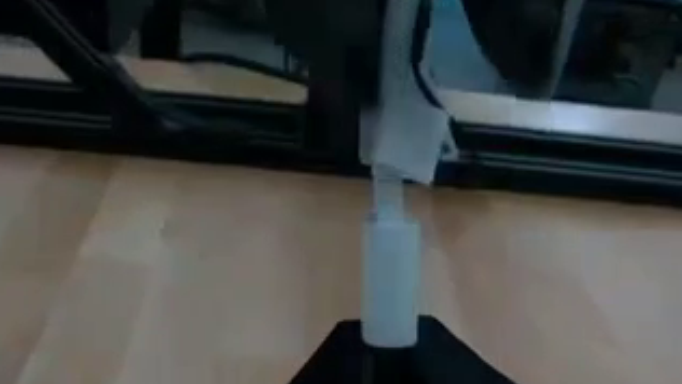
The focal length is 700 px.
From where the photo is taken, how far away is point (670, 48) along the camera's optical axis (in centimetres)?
310.6

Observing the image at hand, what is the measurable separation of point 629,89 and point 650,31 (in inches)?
10.14

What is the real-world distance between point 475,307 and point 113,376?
197mm

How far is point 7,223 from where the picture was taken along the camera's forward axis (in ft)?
1.314

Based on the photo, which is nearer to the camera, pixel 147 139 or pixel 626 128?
pixel 147 139

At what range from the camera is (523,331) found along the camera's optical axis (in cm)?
38.0

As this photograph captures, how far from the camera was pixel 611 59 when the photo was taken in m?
3.107

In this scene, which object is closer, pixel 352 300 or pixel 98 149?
pixel 352 300

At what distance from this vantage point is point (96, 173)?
460 mm

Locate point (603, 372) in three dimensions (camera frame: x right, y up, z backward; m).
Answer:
(0.135, -0.093, -0.359)

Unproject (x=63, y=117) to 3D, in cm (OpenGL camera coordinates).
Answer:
(-19.6, 5.2, -48.7)

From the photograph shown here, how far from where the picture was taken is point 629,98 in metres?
3.069

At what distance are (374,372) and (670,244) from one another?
1.459 feet

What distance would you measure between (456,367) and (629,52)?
331.3 cm

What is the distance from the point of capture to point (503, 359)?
357 millimetres

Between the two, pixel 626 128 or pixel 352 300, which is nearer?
pixel 352 300

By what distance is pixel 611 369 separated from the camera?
1.186 feet

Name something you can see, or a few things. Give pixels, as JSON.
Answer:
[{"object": "cable", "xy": [400, 29]}]
